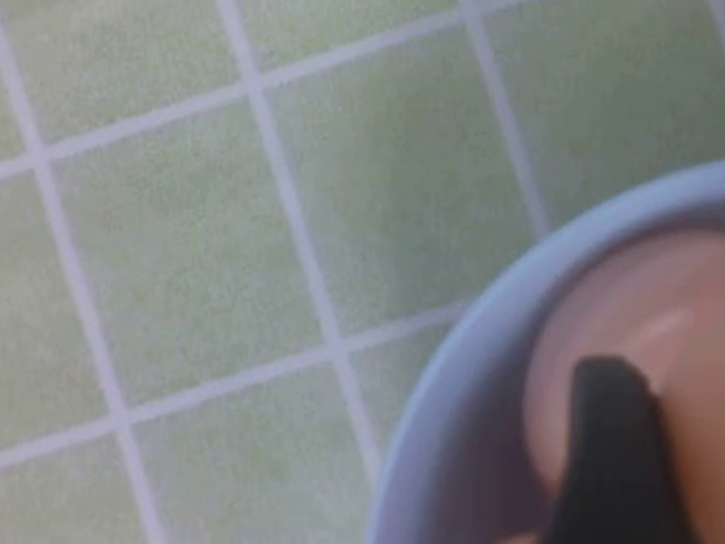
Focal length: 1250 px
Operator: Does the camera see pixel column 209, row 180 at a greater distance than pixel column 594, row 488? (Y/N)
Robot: Y
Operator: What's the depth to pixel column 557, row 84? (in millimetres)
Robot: approximately 219 millimetres
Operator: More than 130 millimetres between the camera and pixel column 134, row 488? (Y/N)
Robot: Y
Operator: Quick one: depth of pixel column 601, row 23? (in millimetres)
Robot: approximately 218 millimetres
